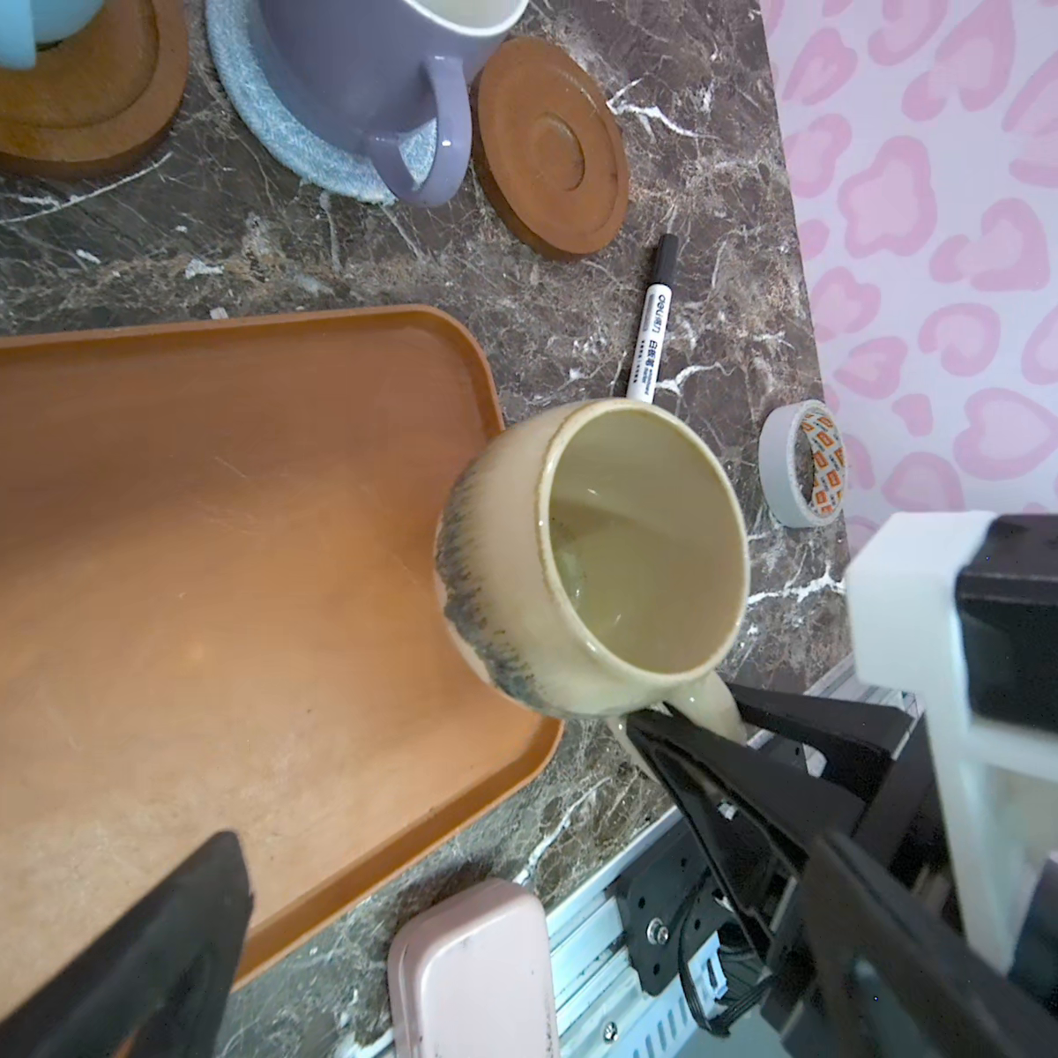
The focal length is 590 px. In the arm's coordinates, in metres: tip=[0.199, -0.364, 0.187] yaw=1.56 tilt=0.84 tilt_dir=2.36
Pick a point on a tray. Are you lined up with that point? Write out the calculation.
Tray: at (70, 626)
Spot straight below the gripper: (250, 703)
Error right in the picture ≈ -0.057 m
Error up in the picture ≈ 0.030 m
Picture right, in the arm's axes = (cos(yaw), sin(yaw)) = (cos(1.56), sin(1.56)) = (0.011, 1.000)
Picture up, in the arm's axes = (-sin(yaw), cos(yaw)) = (-1.000, 0.011)
Move = error right · picture right + error up · picture up = -0.057 · (0.011, 1.000) + 0.030 · (-1.000, 0.011) = (-0.031, -0.057) m
Goal = tip + move = (0.199, -0.364) + (-0.031, -0.057) = (0.168, -0.421) m
Distance to move = √((-0.031)² + (-0.057)²) = 0.065 m
Lined up (within 0.02 m)? 0.065 ≥ 0.02, so no
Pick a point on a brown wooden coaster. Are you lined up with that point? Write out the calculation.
Brown wooden coaster: at (70, 119)
Spot straight below the gripper: (250, 703)
Error right in the picture ≈ -0.066 m
Error up in the picture ≈ 0.191 m
Picture right, in the arm's axes = (cos(yaw), sin(yaw)) = (cos(1.56), sin(1.56)) = (0.011, 1.000)
Picture up, in the arm's axes = (-sin(yaw), cos(yaw)) = (-1.000, 0.011)
Move = error right · picture right + error up · picture up = -0.066 · (0.011, 1.000) + 0.191 · (-1.000, 0.011) = (-0.192, -0.064) m
Goal = tip + move = (0.199, -0.364) + (-0.192, -0.064) = (0.007, -0.428) m
Distance to move = √((-0.192)² + (-0.064)²) = 0.202 m
Lined up (within 0.02 m)? 0.202 ≥ 0.02, so no
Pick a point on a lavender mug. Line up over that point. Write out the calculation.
Lavender mug: at (369, 68)
Spot straight below the gripper: (250, 703)
Error right in the picture ≈ 0.018 m
Error up in the picture ≈ 0.213 m
Picture right, in the arm's axes = (cos(yaw), sin(yaw)) = (cos(1.56), sin(1.56)) = (0.011, 1.000)
Picture up, in the arm's axes = (-sin(yaw), cos(yaw)) = (-1.000, 0.011)
Move = error right · picture right + error up · picture up = 0.018 · (0.011, 1.000) + 0.213 · (-1.000, 0.011) = (-0.213, 0.020) m
Goal = tip + move = (0.199, -0.364) + (-0.213, 0.020) = (-0.014, -0.344) m
Distance to move = √((-0.213)² + 0.020²) = 0.214 m
Lined up before the move (within 0.02 m)? 0.214 ≥ 0.02, so no
